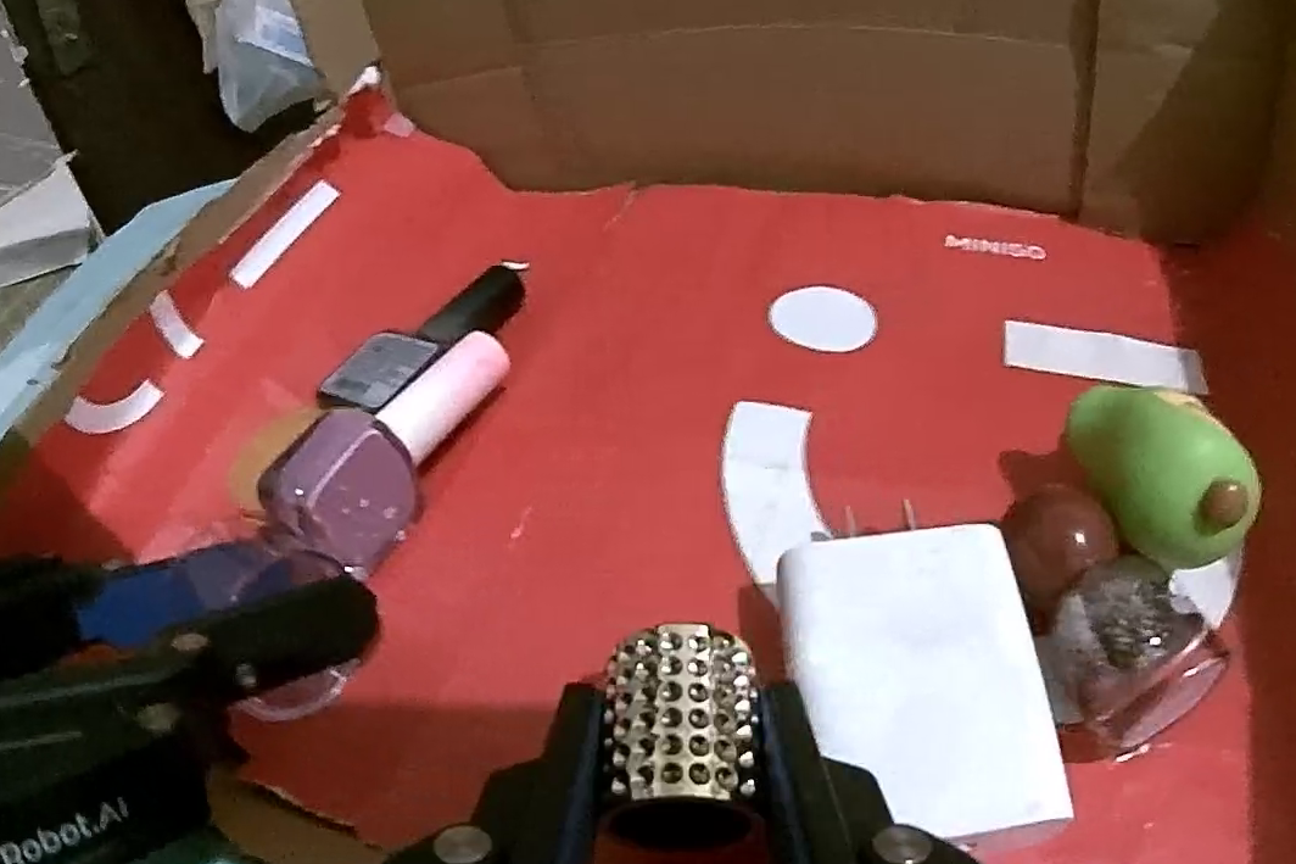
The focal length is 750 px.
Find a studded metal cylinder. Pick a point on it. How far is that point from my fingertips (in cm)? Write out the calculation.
Where the fingertips would meet: at (683, 722), depth ≈ 12.9 cm
Studded metal cylinder: at (677, 680), depth ≈ 11.1 cm
Ahead = object depth - fingertip depth = 11.1 - 12.9 = -1.8 cm
Right of the fingertips ≈ -0.1 cm
Down from the fingertips ≈ -1.2 cm
Distance = √(ahead² + right² + down²) = √((-1.8)² + (-0.1)² + (-1.2)²) = 2.2 cm
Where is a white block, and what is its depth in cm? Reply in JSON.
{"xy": [908, 636], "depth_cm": 12.2}
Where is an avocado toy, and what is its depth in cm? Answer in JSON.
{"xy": [1178, 481], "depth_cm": 12.0}
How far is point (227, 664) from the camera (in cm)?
11.6
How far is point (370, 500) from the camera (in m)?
0.171
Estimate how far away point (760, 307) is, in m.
0.222
